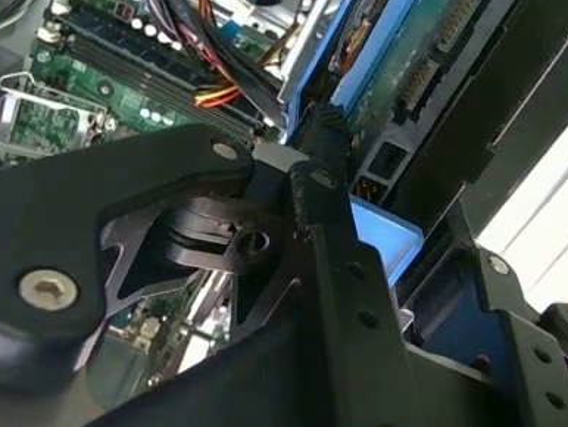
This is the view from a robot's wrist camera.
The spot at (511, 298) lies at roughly 11.1 centimeters from the camera.
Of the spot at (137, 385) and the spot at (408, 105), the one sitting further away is the spot at (137, 385).
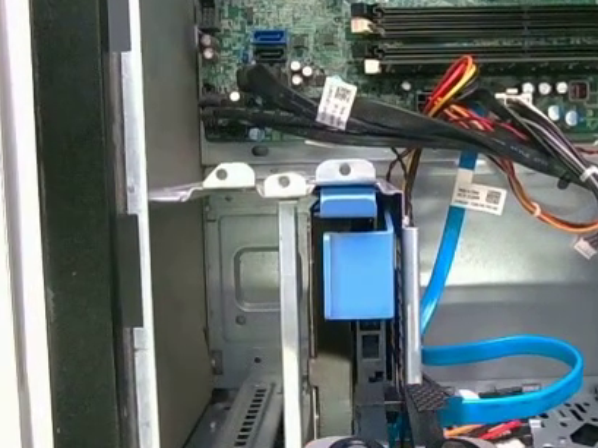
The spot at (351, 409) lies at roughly 18.2 centimeters from the camera.
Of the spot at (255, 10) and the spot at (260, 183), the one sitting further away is the spot at (255, 10).
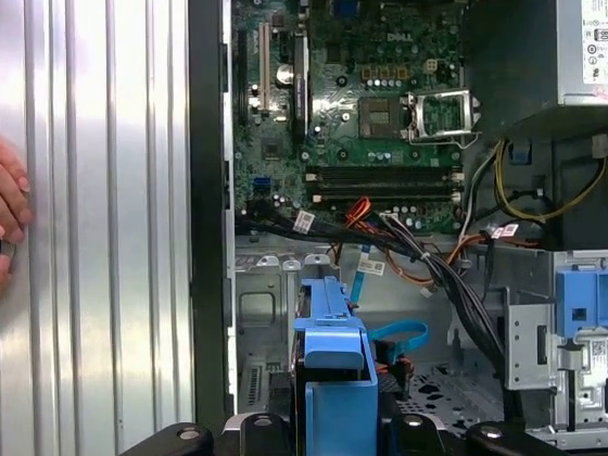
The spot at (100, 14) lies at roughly 43.2 centimeters from the camera.
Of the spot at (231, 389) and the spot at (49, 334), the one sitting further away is the spot at (49, 334).
